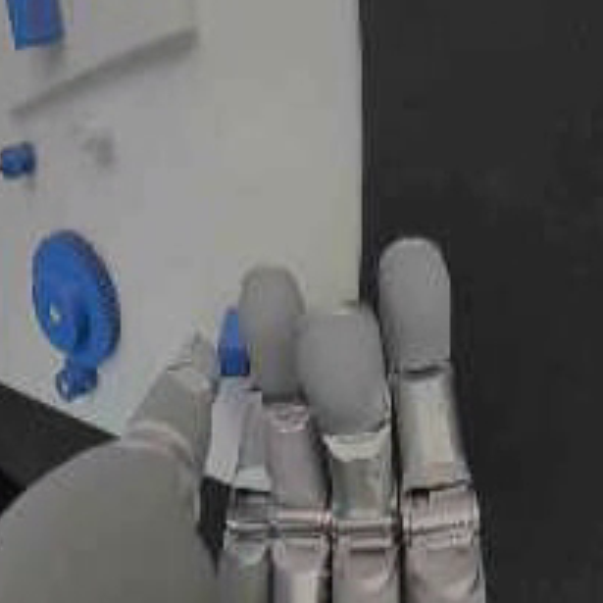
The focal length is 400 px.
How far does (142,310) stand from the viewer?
17.9 cm

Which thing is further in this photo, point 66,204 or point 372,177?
point 66,204

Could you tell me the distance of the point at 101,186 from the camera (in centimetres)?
16.3

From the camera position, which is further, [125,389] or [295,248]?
[125,389]

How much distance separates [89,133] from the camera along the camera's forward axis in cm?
14.6

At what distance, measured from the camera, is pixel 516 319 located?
0.12 metres

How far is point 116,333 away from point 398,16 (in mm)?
164

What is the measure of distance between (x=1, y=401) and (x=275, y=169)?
330 millimetres

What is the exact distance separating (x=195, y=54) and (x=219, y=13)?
0.01 metres

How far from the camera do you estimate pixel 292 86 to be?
0.412 ft

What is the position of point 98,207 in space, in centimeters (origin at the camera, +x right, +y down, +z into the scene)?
(-9.0, -3.9, 16.8)

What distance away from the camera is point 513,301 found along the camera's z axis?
0.12m

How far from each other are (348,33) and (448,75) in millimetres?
30

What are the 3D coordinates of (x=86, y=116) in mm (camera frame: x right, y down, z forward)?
(-87, -69, 152)

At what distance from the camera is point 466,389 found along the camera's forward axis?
138mm

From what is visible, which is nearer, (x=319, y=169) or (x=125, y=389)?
(x=319, y=169)

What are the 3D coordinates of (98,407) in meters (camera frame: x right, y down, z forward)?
(-0.125, 0.049, 0.221)

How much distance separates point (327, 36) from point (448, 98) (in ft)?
0.12

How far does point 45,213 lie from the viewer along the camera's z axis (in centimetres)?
18.2

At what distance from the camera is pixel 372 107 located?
12.2 cm
